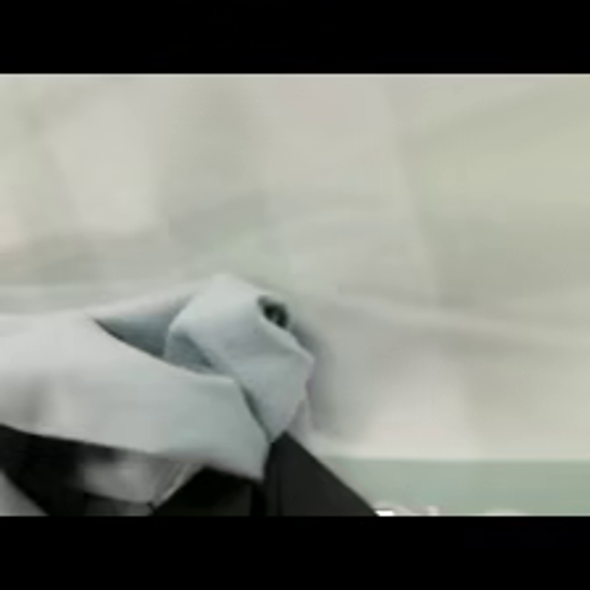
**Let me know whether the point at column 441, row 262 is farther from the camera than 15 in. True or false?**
false

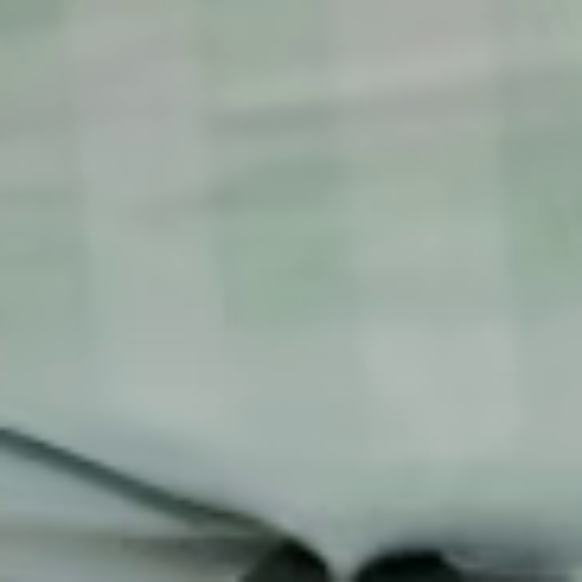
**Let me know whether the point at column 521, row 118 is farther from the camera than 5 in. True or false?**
true

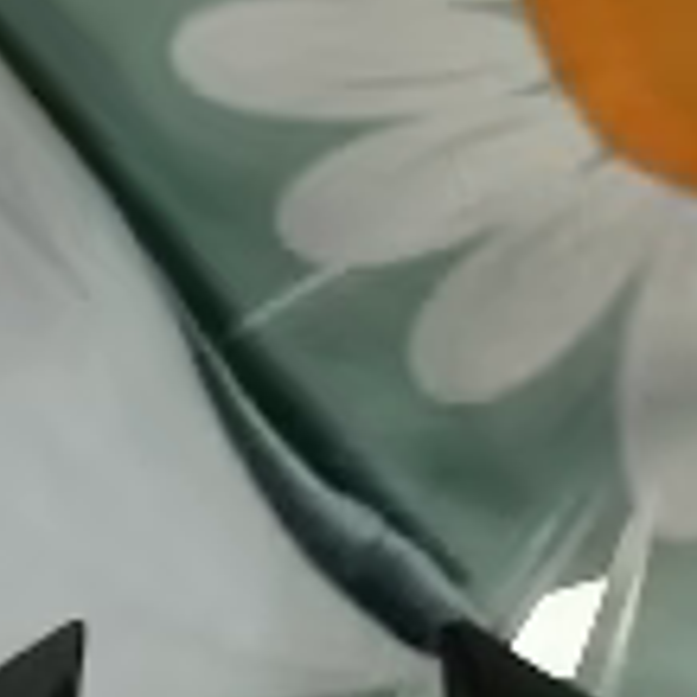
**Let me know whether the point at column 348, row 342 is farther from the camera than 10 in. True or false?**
false

